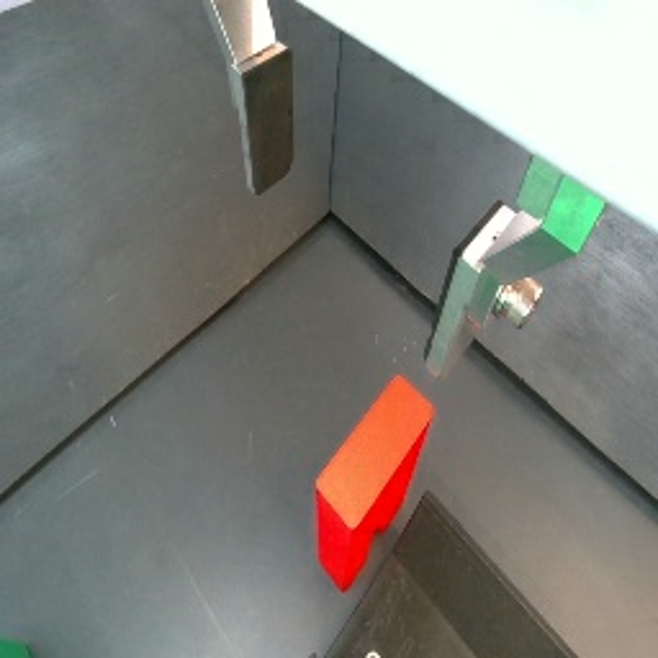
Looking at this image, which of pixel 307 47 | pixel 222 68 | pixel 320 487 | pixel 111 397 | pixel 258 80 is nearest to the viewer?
pixel 258 80

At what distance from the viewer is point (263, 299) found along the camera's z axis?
14.52 inches

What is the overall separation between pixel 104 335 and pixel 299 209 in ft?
0.631

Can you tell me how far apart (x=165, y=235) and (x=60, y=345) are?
3.92 inches

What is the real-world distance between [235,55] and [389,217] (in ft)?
0.908

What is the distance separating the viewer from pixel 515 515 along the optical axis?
0.280 m

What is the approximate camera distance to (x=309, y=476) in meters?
0.293

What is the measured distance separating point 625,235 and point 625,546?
16.2cm

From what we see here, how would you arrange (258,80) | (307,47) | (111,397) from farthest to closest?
(307,47) → (111,397) → (258,80)

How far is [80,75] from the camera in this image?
0.293 meters

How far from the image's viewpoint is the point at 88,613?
0.825ft

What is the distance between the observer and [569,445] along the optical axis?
303 millimetres

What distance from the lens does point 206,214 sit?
345 mm

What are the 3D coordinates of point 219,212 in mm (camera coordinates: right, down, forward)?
(-89, -79, 351)

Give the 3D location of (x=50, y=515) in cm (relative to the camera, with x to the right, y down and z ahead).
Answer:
(-19.0, 9.6, 27.9)

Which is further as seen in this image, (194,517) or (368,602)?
(194,517)

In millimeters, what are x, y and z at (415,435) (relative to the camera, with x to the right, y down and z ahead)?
(46, 38, 197)

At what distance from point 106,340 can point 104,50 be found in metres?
0.164

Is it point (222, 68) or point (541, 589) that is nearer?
point (541, 589)

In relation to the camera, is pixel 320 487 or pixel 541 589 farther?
pixel 541 589

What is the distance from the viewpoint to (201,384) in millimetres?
328

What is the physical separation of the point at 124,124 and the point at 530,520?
1.216 ft

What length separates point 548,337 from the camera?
309mm
